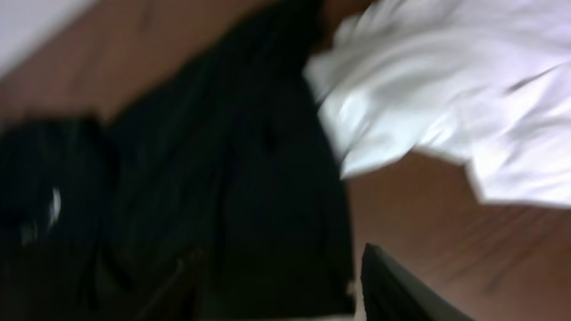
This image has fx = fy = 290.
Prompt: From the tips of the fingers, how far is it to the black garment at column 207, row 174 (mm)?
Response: 248 mm

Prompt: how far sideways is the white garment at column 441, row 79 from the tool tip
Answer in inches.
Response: Right 5.6 in

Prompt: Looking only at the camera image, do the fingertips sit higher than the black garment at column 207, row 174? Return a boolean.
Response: False

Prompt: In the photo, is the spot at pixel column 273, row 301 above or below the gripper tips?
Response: Below

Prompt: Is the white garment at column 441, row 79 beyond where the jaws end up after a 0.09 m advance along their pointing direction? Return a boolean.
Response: True

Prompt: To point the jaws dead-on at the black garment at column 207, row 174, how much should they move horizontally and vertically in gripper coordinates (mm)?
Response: Left 87 mm, down 80 mm

